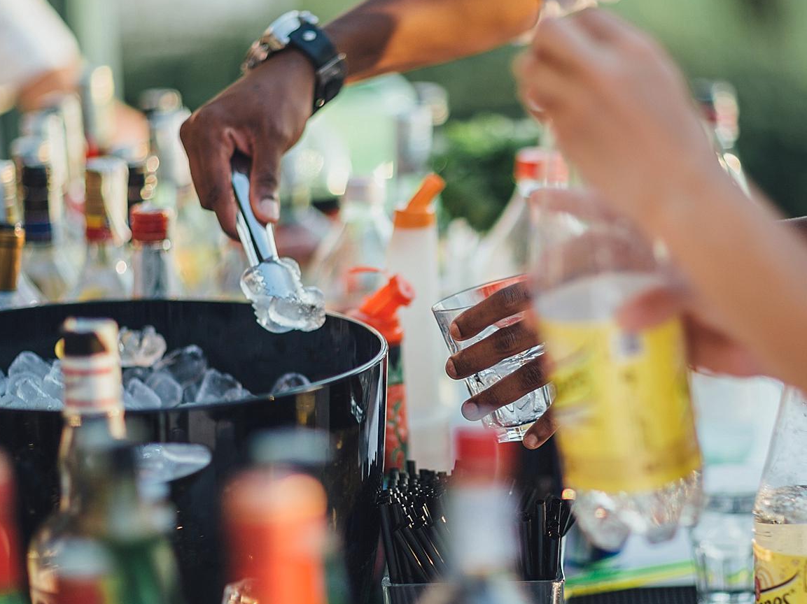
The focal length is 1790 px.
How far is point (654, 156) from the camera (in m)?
0.902
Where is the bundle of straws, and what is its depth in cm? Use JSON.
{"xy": [432, 535], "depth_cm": 115.5}
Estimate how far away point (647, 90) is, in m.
0.905
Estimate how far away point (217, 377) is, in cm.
127.5
